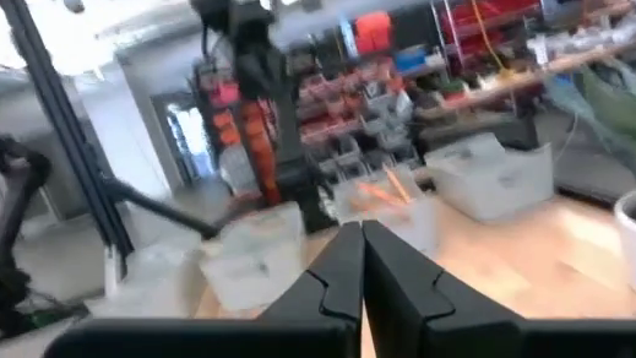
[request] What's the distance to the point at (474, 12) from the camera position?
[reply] ~445.6 cm
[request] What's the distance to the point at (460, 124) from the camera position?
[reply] ~214.4 cm
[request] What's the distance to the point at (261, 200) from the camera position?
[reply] ~255.3 cm
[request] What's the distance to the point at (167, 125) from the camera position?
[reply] ~502.6 cm
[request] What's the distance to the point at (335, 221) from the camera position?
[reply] ~77.8 cm
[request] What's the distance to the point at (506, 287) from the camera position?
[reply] ~42.2 cm
